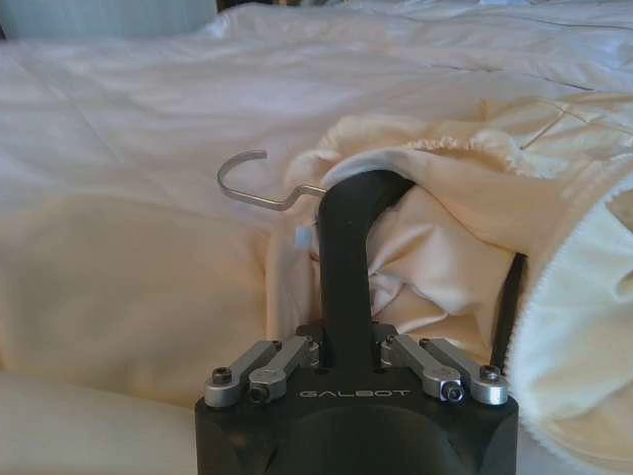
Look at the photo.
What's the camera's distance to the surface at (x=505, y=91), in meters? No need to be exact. 0.56m
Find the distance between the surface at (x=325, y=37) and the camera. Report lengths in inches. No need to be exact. 40in
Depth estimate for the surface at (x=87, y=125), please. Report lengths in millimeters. 475mm
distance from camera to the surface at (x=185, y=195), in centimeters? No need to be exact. 34cm
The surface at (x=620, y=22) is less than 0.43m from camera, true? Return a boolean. False
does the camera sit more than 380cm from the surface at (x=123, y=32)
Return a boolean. False
